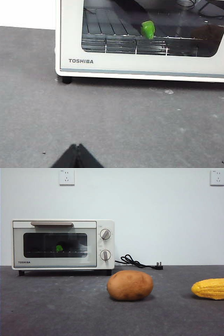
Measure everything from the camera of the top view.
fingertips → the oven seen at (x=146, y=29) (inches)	12
